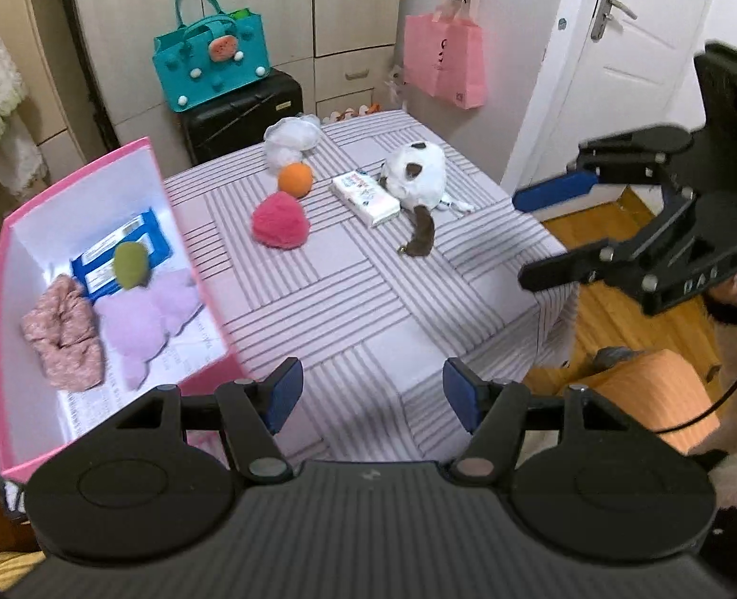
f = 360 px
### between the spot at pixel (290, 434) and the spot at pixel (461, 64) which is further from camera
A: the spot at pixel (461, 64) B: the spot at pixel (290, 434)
A: the spot at pixel (461, 64)

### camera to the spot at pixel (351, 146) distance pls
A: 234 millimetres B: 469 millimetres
B: 469 millimetres

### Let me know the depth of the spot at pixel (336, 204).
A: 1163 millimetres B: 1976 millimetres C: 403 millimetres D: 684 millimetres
C: 403 millimetres

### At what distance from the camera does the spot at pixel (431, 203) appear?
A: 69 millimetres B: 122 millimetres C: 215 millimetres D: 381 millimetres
D: 381 millimetres

